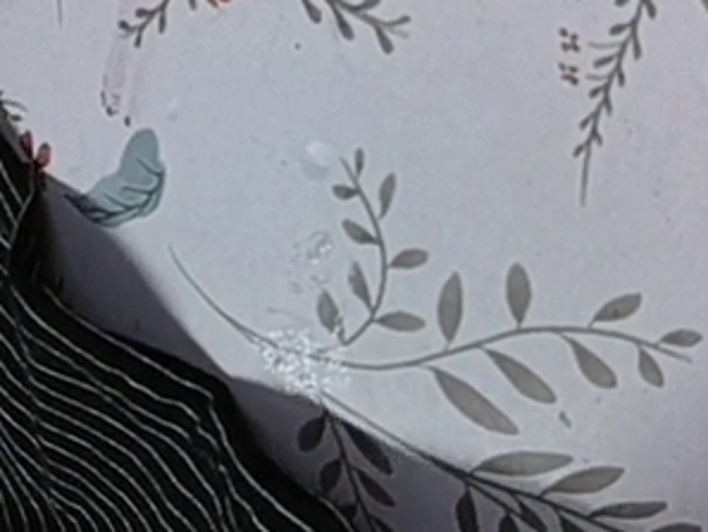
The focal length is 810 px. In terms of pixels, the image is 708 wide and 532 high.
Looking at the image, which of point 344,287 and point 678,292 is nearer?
point 678,292

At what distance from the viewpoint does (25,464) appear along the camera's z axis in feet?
0.55

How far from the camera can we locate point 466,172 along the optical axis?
9.9cm

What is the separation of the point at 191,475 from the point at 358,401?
0.04m

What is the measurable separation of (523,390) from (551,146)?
3.0 centimetres

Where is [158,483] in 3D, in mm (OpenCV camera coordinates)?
(-35, 37, 137)

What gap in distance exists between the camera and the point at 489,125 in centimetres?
9.6

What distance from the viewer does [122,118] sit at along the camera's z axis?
5.27 inches

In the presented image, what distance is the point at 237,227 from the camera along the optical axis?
122mm

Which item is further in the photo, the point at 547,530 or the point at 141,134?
the point at 141,134

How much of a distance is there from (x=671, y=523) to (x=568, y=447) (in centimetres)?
1.6

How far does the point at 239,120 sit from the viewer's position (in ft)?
0.39

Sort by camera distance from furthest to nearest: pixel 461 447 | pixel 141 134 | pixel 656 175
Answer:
1. pixel 141 134
2. pixel 461 447
3. pixel 656 175

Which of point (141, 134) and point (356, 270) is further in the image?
point (141, 134)

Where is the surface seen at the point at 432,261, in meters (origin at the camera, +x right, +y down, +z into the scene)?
(0.010, -0.001, 0.104)

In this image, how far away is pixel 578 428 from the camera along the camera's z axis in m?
0.10

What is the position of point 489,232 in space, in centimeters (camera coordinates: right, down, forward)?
(1.7, -0.4, 9.8)

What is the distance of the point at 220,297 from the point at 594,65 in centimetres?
6.8

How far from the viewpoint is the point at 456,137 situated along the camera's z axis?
9.9cm

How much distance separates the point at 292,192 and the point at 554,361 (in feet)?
0.14

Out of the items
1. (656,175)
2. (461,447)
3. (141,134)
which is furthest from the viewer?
(141,134)

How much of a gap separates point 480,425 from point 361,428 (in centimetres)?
1.9

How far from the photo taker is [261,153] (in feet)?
0.39
